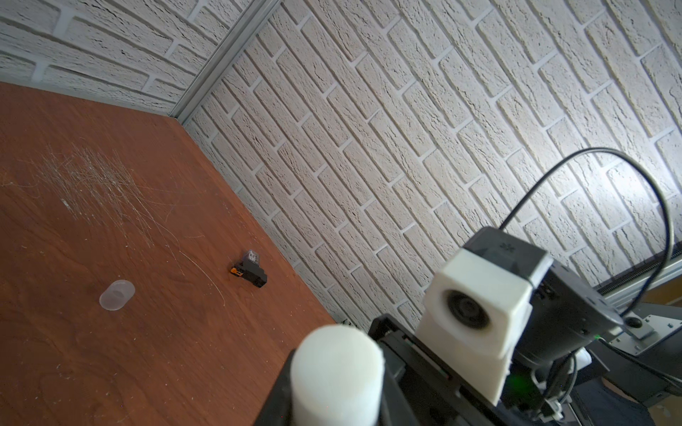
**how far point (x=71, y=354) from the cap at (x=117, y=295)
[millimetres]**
63mm

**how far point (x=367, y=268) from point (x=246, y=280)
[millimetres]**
335mm

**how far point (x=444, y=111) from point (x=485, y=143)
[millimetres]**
117mm

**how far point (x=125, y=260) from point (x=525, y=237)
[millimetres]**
801mm

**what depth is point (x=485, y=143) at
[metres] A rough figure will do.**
0.55m

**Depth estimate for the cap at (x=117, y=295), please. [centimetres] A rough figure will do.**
29cm

